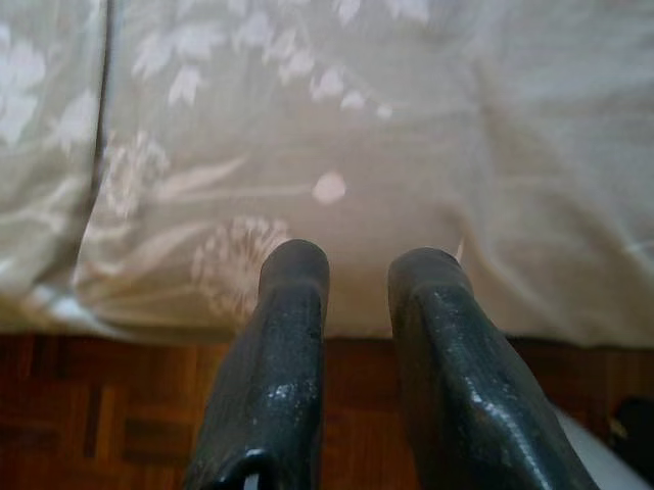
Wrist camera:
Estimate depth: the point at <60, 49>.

I'd estimate 12.7 in.

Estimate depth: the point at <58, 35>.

I'd estimate 12.7 in.

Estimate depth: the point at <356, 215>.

I'd estimate 10.7 in.

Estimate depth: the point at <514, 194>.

I'd estimate 10.1 in.

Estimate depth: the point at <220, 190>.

I'd estimate 11.3 in.

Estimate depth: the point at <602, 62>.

I'd estimate 10.1 in.

